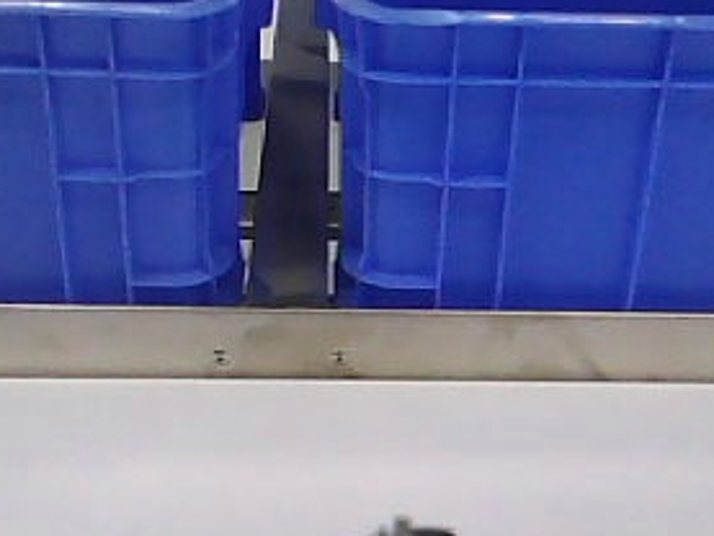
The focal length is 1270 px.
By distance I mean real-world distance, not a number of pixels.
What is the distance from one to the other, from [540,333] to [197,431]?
0.554ft

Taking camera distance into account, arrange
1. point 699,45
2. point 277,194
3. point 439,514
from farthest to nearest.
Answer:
point 277,194, point 699,45, point 439,514

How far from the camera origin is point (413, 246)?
1.953ft

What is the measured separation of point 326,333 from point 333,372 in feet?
0.069

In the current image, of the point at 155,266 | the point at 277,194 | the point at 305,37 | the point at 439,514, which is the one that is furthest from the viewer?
the point at 305,37

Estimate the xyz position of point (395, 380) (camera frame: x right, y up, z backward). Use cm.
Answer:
(1.9, -5.4, -60.9)

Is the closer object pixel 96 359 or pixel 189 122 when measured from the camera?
pixel 189 122

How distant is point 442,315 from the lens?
1.968ft

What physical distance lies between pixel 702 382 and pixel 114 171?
29.5 cm

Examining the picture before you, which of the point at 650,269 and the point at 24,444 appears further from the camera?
the point at 650,269

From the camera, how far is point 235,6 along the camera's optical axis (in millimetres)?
548

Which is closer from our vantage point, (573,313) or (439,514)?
(439,514)

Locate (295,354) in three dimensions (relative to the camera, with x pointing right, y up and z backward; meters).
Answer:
(-0.030, -0.041, -0.606)

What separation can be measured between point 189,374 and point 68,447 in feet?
0.268

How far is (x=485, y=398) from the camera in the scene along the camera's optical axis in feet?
1.945

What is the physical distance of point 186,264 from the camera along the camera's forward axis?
598 mm

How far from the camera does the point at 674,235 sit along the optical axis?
0.593 m

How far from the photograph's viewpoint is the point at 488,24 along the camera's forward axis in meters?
0.533

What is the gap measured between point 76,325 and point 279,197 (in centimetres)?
15.2

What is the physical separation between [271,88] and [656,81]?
1.174ft

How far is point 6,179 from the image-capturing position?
1.880ft

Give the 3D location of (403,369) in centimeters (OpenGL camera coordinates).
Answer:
(2.2, -4.9, -61.0)

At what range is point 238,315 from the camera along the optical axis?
598 millimetres
